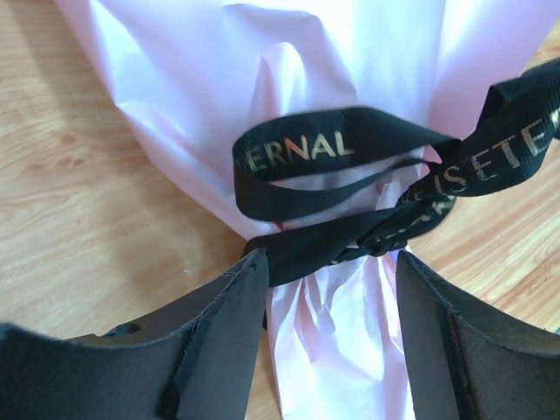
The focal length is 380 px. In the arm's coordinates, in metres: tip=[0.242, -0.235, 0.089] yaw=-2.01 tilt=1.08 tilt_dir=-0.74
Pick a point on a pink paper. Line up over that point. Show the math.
Pink paper: pixel (210, 66)
Going straight down, the gripper lands at: (321, 257)
Offset right in the image: about -0.047 m
Offset up in the image: about 0.073 m
Image right, in the arm's axes = (cos(yaw), sin(yaw)) = (cos(-2.01), sin(-2.01)) = (-0.425, -0.905)
Image up, in the arm's axes = (-sin(yaw), cos(yaw)) = (0.905, -0.425)
Move = offset right * image right + offset up * image up = -0.047 * (-0.425, -0.905) + 0.073 * (0.905, -0.425) = (0.086, 0.012) m
Goal = tip + move = (0.242, -0.235) + (0.086, 0.012) = (0.328, -0.223) m
Length of the move = sqrt(0.086^2 + 0.012^2) = 0.087 m
Lined up to begin with (within 0.02 m)? 0.087 >= 0.02, so no
